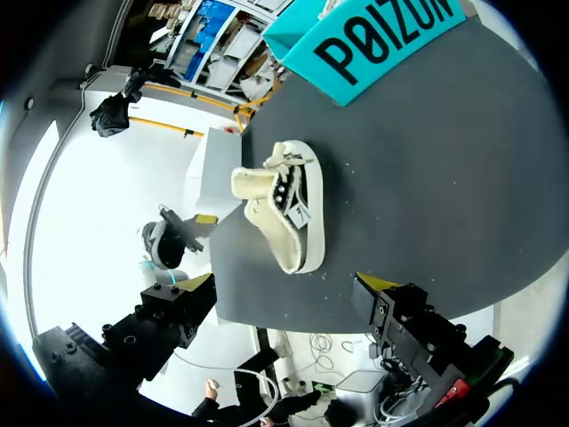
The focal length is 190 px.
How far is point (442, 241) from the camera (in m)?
0.166
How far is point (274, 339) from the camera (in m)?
1.447
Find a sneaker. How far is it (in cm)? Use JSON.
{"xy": [286, 209], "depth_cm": 29.5}
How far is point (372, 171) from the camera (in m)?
0.258
